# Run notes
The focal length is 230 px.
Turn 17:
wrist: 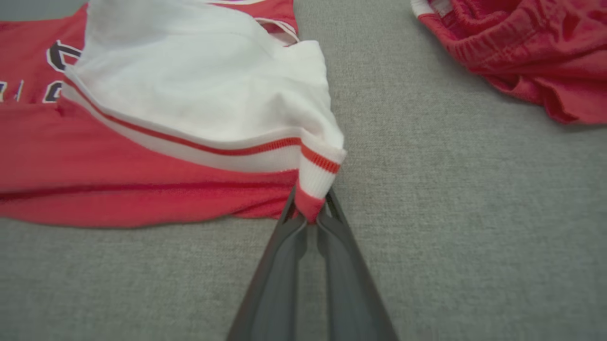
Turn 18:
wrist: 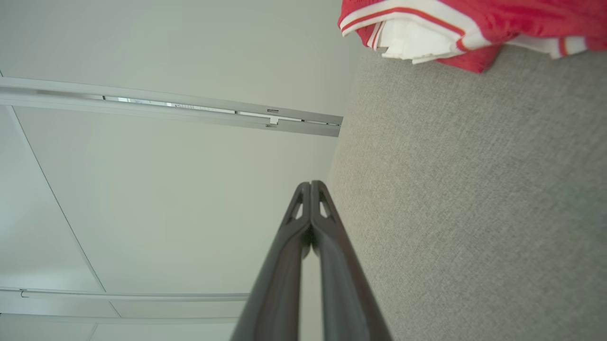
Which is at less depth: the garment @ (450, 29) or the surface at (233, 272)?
the garment @ (450, 29)

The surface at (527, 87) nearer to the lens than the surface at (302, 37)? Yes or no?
yes

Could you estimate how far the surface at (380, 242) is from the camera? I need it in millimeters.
249 mm

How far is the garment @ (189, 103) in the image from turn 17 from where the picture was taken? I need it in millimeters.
104 mm

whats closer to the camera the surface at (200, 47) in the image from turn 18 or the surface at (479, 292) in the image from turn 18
the surface at (479, 292) in the image from turn 18

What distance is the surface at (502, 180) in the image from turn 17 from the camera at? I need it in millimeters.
108 mm

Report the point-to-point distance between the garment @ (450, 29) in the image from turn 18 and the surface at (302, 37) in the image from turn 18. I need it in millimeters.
563 mm

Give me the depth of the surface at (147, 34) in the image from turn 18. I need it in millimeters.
563 mm

